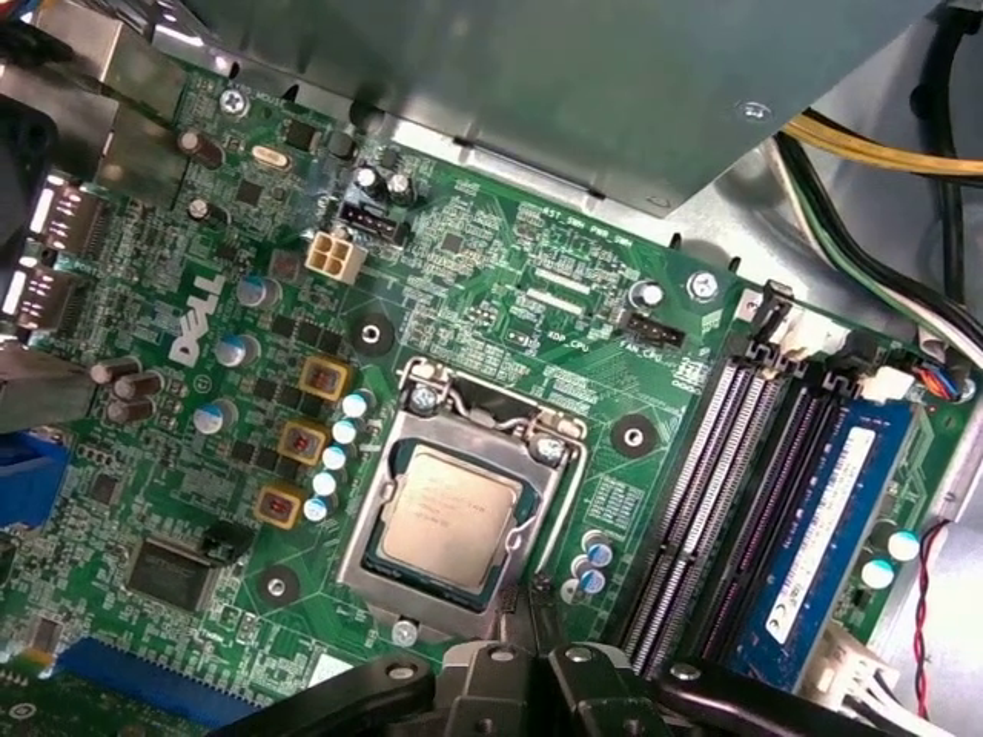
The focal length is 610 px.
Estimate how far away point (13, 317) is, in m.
0.157
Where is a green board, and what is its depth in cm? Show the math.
Position in the image: (507, 284)
Endpoints: (244, 695), (446, 164)
Size in the image = sqrt((446 - 244)**2 + (695 - 164)**2) = 568 px
True size ~ 15.7 cm
Distance = focal length * true size / size in the image = 610 * 15.7 / 568 = 16.9 cm
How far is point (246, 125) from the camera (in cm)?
16.1
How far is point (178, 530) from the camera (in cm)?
16.7
